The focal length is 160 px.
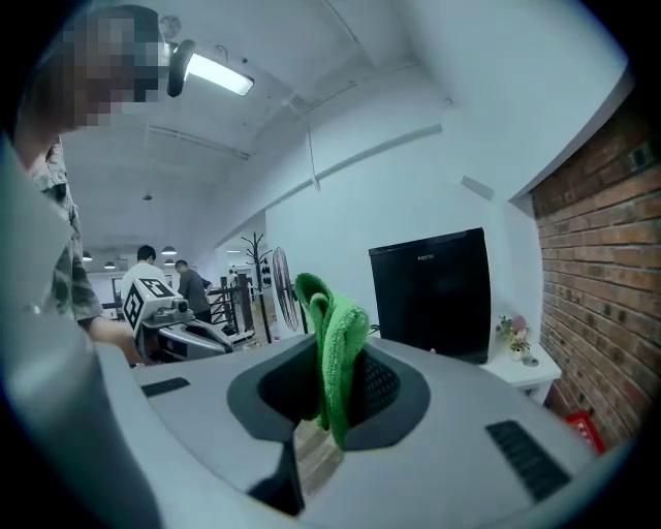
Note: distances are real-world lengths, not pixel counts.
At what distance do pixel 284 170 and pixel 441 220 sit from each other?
1.85 meters

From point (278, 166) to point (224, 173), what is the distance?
2.03 metres

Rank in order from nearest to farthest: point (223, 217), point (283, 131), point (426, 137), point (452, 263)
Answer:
point (452, 263) < point (426, 137) < point (283, 131) < point (223, 217)

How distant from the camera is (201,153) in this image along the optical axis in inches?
80.49

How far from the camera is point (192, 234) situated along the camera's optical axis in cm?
407.7

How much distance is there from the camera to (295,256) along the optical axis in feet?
5.82

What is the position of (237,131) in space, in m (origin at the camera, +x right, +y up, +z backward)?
(-1.523, 2.055, -1.843)

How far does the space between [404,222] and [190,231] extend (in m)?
6.03

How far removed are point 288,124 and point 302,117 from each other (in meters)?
0.29

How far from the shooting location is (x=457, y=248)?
433 mm

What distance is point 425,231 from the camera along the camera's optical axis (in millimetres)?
1021

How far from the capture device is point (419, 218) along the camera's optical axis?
40.89 inches

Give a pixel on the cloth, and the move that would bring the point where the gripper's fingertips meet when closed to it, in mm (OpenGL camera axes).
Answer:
[337, 347], offset (10, 5, 28)

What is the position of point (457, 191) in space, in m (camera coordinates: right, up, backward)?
(0.873, 0.480, -0.871)

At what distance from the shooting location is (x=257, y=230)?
2521 millimetres

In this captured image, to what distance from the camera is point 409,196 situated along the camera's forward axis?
1.07 meters

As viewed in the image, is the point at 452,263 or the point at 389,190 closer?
the point at 452,263
